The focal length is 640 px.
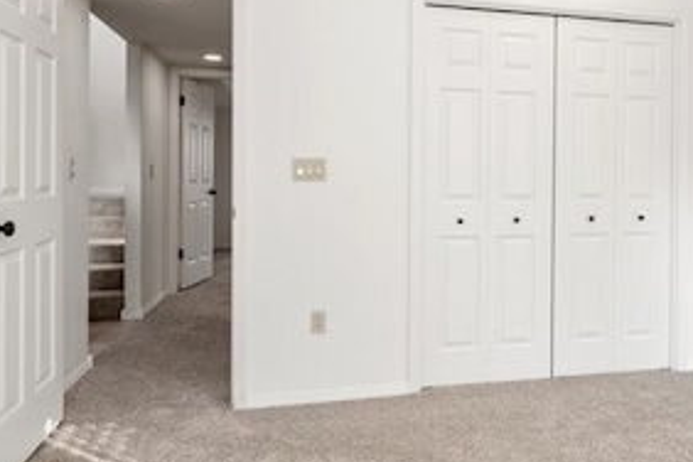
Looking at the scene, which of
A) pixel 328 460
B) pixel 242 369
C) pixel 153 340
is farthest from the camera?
pixel 153 340

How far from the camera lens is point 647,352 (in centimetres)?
332

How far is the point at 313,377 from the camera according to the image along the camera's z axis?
3097 millimetres

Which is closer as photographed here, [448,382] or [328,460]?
[328,460]

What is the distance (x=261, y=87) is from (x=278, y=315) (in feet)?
3.40

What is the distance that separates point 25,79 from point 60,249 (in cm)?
75

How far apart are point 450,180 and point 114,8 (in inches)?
90.3

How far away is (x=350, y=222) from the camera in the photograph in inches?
120

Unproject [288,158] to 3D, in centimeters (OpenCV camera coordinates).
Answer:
(-24, -34, 300)

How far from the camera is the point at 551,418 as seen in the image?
2.73m

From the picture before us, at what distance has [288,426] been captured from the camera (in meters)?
2.82

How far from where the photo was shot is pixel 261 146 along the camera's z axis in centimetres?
298

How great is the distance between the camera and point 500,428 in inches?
105

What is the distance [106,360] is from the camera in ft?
13.1

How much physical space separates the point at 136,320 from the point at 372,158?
8.88ft

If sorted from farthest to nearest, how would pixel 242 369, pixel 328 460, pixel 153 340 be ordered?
pixel 153 340 → pixel 242 369 → pixel 328 460

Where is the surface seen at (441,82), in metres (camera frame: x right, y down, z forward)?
(0.48, -0.73, 3.07)

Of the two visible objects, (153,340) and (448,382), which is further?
(153,340)

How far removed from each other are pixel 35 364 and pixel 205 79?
13.6 ft

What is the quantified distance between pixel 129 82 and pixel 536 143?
3.23m

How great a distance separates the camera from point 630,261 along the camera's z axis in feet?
10.7

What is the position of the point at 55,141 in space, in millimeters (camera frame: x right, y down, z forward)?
(-1137, -378, 2809)
